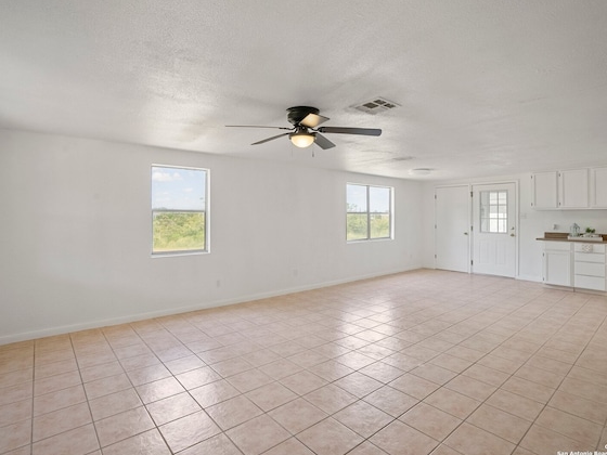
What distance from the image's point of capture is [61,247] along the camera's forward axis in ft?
13.2

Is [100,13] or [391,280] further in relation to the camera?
[391,280]

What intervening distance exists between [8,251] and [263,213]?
340 centimetres

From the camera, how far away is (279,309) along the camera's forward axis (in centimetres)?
512

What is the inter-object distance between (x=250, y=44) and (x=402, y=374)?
9.45ft

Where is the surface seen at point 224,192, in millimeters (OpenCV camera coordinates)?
(-1267, -569, 5345)

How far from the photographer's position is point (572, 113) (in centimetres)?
310

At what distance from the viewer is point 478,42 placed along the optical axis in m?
1.89

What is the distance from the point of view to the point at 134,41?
1.89 meters

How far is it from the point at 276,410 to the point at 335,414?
1.41ft

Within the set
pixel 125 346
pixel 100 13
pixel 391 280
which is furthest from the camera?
pixel 391 280

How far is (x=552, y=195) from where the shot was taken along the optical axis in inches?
256

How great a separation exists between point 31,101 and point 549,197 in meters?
8.11

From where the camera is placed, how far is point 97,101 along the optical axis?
2.85 m

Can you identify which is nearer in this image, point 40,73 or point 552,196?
point 40,73

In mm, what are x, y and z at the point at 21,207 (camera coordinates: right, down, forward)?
(-3235, -230, 3796)

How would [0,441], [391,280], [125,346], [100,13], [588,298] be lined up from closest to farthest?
[100,13], [0,441], [125,346], [588,298], [391,280]

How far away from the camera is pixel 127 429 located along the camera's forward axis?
87.9 inches

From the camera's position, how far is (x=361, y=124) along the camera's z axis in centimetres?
347

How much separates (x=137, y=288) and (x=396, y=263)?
5.97 meters

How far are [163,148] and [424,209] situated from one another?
6.90 m

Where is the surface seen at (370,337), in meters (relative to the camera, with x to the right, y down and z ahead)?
(0.79, 1.30, 3.91)

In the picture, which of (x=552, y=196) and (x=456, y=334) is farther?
(x=552, y=196)
